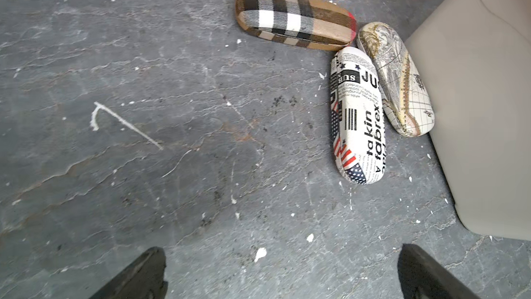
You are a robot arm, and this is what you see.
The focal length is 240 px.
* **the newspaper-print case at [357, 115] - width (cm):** 6.2
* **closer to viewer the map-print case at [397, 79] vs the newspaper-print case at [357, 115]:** newspaper-print case
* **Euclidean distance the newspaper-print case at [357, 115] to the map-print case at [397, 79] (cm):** 9.4
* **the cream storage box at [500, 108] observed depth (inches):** 10.0
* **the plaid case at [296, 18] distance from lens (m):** 0.279
